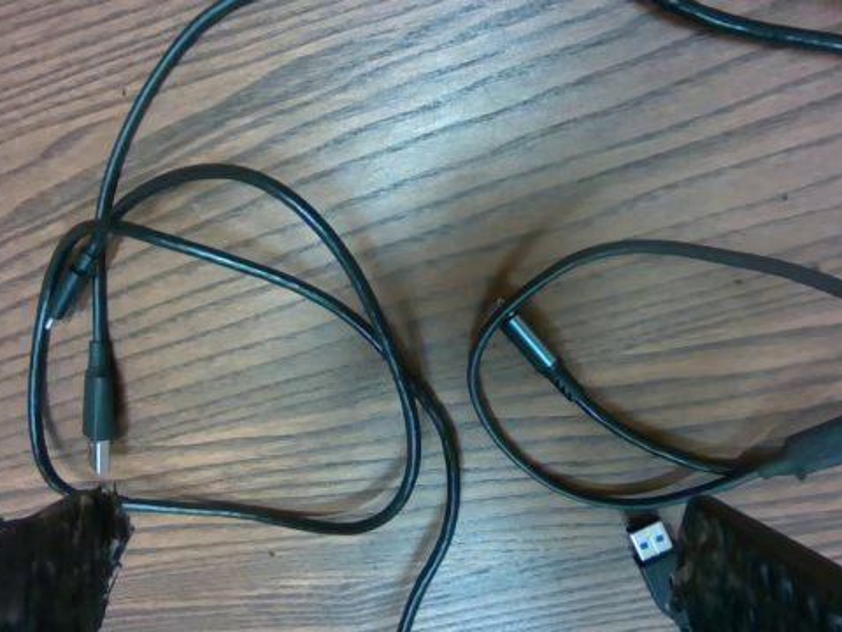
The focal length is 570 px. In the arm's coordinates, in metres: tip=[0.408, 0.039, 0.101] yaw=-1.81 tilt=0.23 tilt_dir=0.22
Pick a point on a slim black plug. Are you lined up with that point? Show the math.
Slim black plug: at (99, 413)
Going straight down, the gripper lands at: (436, 345)
Gap right in the picture ≈ -0.125 m
Gap up in the picture ≈ -0.028 m
Picture right, in the arm's axes = (cos(yaw), sin(yaw)) = (cos(-1.81), sin(-1.81)) = (-0.237, -0.972)
Picture up, in the arm's axes = (-sin(yaw), cos(yaw)) = (0.972, -0.237)
Move = gap right × picture right + gap up × picture up = -0.125 × (-0.237, -0.972) + (-0.028) × (0.972, -0.237) = (0.002, 0.128) m
Target = tip + move = (0.408, 0.039) + (0.002, 0.128) = (0.410, 0.167) m
Length of the move = √(0.002² + 0.128²) = 0.128 m
Lined up (within 0.02 m)? 0.128 ≥ 0.02, so no
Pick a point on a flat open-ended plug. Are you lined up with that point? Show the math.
Flat open-ended plug: at (653, 538)
Going straight down, the gripper lands at: (436, 345)
Gap right in the picture ≈ 0.076 m
Gap up in the picture ≈ -0.064 m
Picture right, in the arm's axes = (cos(yaw), sin(yaw)) = (cos(-1.81), sin(-1.81)) = (-0.237, -0.972)
Picture up, in the arm's axes = (-sin(yaw), cos(yaw)) = (0.972, -0.237)
Move = gap right × picture right + gap up × picture up = 0.076 × (-0.237, -0.972) + (-0.064) × (0.972, -0.237) = (-0.080, -0.059) m
Target = tip + move = (0.408, 0.039) + (-0.080, -0.059) = (0.328, -0.020) m
Length of the move = √((-0.080)² + (-0.059)²) = 0.099 m
Lined up (within 0.02 m)? 0.099 ≥ 0.02, so no
